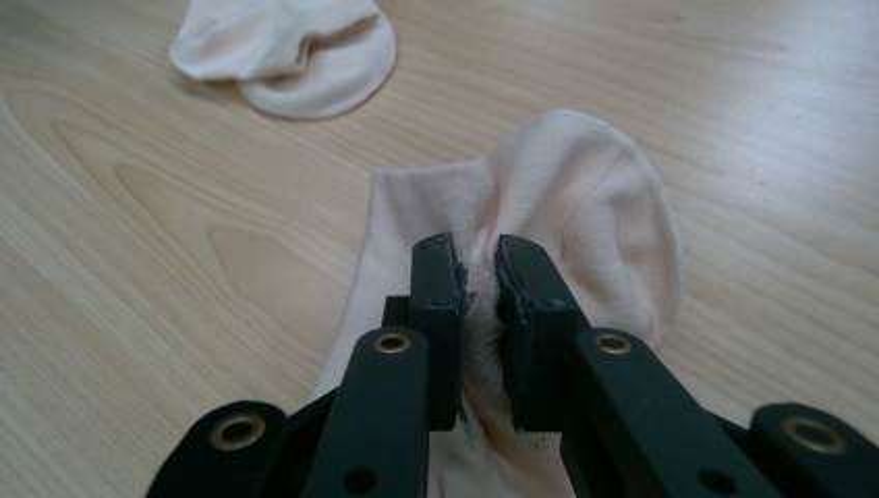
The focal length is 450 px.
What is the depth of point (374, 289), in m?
0.13
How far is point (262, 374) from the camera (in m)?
0.14
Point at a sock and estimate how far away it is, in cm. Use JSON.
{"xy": [305, 50], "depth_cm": 19.8}
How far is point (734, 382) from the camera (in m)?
0.13
